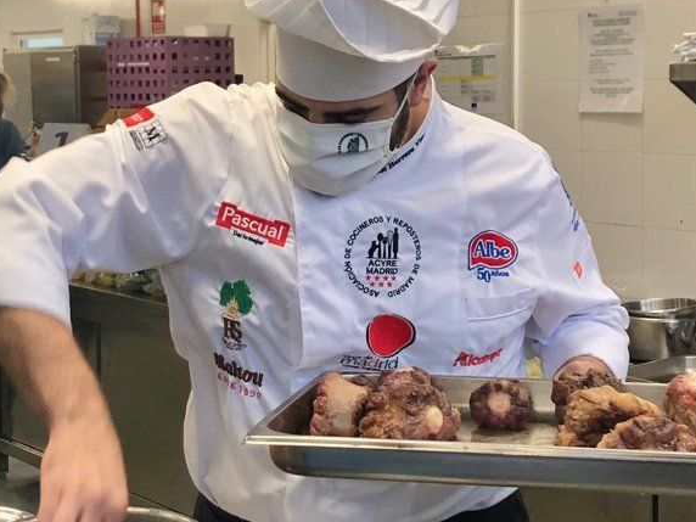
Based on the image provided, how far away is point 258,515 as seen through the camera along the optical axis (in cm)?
152

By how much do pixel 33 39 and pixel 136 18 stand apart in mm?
1781

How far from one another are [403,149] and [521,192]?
19cm

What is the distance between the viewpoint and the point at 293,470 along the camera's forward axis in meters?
1.29

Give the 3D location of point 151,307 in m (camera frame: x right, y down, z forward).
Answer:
(-0.64, 0.15, 3.82)

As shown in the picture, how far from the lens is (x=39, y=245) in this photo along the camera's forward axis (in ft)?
4.35

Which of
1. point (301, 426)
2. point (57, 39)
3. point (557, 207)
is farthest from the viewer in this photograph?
point (57, 39)

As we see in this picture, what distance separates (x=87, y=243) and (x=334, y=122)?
0.34 m

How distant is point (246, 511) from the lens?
153 centimetres

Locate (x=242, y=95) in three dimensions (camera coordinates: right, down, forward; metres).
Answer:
(-0.14, -0.22, 1.60)

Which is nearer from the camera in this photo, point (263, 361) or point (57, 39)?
point (263, 361)

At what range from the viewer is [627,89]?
3.52m

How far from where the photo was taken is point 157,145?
1.51 meters

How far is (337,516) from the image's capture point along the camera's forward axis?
147 centimetres

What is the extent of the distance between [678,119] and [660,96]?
9 centimetres

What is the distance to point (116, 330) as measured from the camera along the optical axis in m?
4.06

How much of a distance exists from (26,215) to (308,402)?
1.30 ft

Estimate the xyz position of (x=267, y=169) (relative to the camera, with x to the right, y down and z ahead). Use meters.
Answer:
(-0.11, -0.12, 1.55)

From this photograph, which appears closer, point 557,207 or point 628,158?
point 557,207

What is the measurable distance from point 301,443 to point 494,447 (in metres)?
0.21

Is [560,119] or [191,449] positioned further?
[560,119]

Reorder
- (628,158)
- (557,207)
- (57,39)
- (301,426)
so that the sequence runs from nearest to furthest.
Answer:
(301,426), (557,207), (628,158), (57,39)

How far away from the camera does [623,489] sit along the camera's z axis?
1.29m
